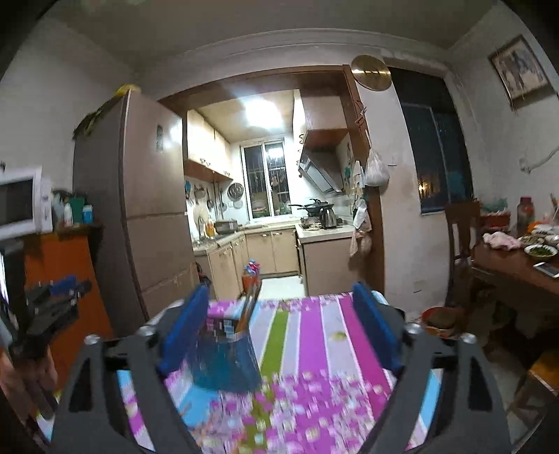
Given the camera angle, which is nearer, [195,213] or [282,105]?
[282,105]

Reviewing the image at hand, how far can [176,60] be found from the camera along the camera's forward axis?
1.307 m

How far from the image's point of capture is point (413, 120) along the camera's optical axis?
1.373 meters

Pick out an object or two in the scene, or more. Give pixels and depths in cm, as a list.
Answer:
- wooden chair (461, 244): 133.5 cm
- blurred holder (223, 352): 29.5 cm

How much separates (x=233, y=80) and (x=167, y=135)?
704 millimetres

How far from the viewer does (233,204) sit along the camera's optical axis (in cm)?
360.1

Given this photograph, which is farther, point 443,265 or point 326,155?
point 326,155

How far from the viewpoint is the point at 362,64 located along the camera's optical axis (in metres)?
1.241

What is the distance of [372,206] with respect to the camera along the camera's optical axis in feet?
4.732

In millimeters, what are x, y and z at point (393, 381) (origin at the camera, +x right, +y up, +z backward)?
(203, -272, -275)

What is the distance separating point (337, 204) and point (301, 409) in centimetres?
250.2

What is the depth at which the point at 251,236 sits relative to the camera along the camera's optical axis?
3242mm

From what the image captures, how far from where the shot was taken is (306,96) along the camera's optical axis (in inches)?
62.79

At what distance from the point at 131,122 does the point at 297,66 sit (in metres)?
1.257

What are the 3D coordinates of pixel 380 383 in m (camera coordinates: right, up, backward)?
(0.179, -0.275, -0.283)

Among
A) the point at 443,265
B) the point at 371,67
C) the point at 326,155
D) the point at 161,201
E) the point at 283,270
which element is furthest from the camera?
the point at 283,270

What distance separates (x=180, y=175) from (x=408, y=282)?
184.0 centimetres

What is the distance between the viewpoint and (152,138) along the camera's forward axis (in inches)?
37.97
